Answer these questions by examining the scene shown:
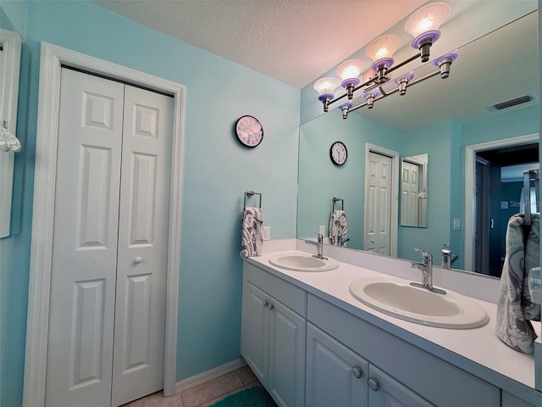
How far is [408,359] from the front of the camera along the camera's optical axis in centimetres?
66

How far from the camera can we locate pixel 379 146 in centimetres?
137

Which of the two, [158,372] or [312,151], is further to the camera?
[312,151]

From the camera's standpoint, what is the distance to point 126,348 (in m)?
1.31

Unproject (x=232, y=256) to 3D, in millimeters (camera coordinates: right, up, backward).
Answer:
(-294, -404, -1608)

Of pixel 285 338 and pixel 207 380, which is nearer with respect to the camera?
pixel 285 338

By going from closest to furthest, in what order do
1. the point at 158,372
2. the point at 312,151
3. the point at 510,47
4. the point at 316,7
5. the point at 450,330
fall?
the point at 450,330, the point at 510,47, the point at 316,7, the point at 158,372, the point at 312,151

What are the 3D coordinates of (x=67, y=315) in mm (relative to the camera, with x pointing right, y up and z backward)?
(-1128, -622, -1166)

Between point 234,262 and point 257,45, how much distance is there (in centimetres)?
155

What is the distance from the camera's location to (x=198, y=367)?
1479mm

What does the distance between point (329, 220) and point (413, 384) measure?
1124 millimetres

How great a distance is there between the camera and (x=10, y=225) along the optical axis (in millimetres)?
978

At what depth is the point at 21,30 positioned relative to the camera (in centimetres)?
102

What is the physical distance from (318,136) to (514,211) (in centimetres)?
127

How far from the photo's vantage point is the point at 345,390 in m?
0.84

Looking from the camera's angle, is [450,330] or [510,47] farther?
[510,47]

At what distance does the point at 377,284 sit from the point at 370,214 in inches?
20.3

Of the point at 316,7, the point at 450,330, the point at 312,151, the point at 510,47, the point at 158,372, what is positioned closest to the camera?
the point at 450,330

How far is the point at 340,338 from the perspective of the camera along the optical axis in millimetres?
871

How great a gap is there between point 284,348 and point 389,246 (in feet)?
2.79

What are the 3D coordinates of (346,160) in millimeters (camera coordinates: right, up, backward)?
(574, 324, -1594)

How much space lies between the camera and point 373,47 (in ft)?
3.92

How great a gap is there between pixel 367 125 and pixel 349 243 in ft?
2.76
